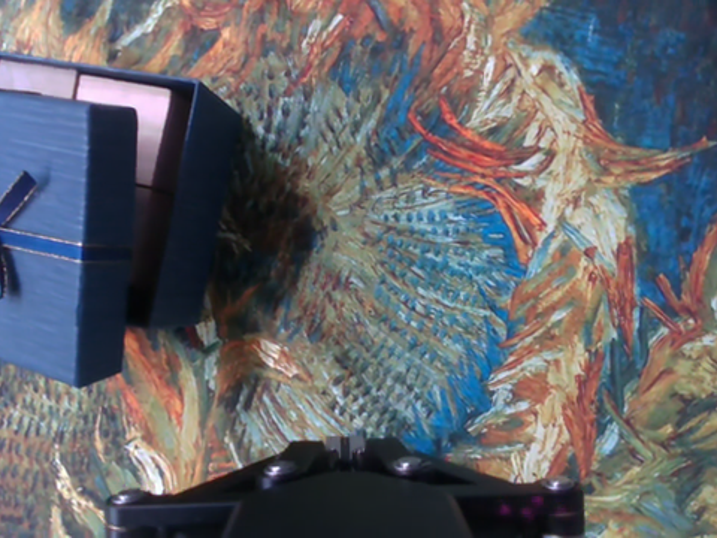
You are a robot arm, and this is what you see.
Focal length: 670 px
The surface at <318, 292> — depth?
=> about 17.5 inches
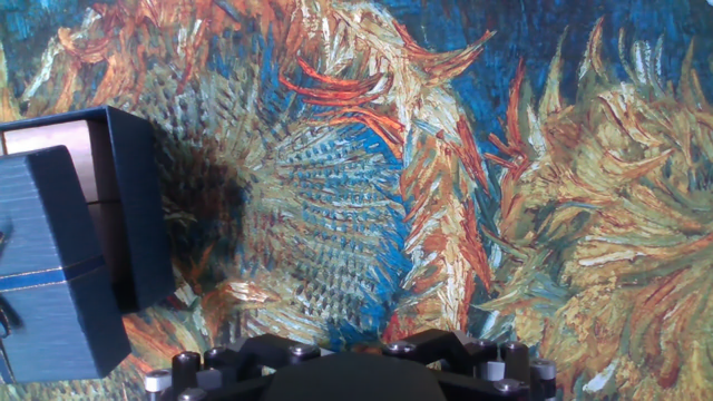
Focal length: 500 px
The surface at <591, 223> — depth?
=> about 16.9 inches
